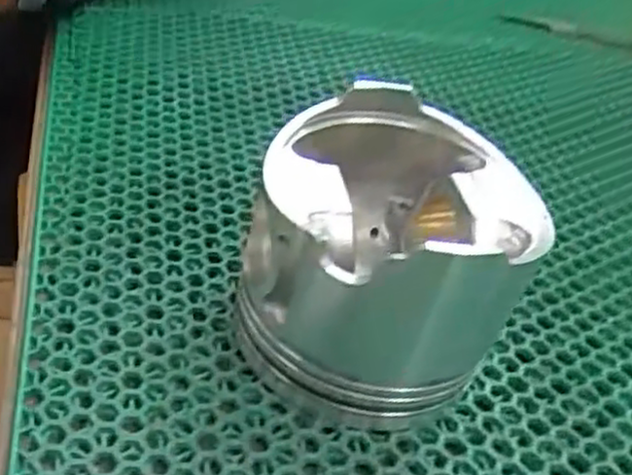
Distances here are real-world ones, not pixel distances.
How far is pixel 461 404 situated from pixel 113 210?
19.9 cm

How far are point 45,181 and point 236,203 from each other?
0.357ft

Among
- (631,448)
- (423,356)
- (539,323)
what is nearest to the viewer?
(423,356)

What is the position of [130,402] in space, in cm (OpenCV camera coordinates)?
(-7.8, 7.0, 29.7)

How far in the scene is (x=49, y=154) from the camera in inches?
16.24

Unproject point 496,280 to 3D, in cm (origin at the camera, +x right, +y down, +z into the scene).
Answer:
(6.0, 1.6, 27.1)

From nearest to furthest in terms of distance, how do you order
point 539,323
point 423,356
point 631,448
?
point 423,356 → point 631,448 → point 539,323

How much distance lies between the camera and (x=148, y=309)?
0.340 meters

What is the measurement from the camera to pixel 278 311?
0.978ft

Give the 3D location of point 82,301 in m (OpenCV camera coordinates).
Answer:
(-0.111, 0.030, 0.332)

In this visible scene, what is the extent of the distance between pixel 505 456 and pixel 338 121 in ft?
0.522

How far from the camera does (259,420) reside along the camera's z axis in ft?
1.003

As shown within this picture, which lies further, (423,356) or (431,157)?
(431,157)

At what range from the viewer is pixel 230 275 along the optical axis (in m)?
0.372

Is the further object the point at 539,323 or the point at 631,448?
the point at 539,323

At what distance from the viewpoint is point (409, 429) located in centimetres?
32.0

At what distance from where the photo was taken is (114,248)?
36.4 centimetres

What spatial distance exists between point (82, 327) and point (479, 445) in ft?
0.590

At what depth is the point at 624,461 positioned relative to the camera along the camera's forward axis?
337 millimetres

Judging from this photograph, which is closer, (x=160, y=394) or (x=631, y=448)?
(x=160, y=394)

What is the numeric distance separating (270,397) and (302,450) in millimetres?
28

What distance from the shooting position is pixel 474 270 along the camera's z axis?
0.877ft
